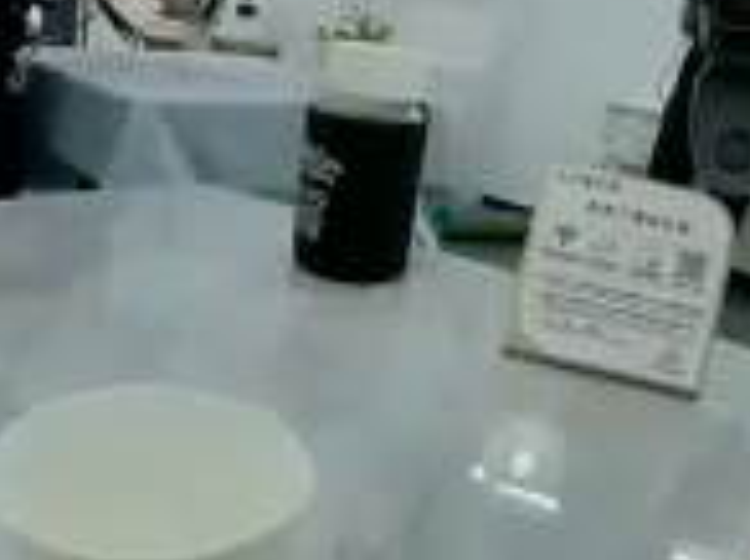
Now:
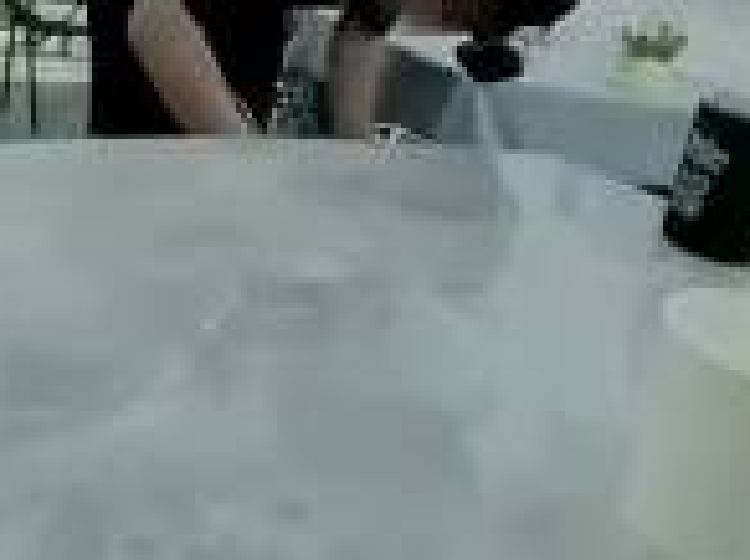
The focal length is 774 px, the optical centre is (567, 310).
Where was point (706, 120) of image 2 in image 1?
[317, 128]
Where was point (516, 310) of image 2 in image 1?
[42, 404]
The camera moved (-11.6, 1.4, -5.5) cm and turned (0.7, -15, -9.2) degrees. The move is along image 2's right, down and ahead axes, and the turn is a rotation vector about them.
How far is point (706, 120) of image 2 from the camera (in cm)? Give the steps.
Same point in image 1: (317, 128)
Lens distortion: too large to triangulate
Estimated depth ~ 56.2 cm
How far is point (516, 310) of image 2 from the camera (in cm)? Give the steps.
Same point in image 1: (42, 404)
Lens distortion: too large to triangulate
Estimated depth ~ 39.2 cm
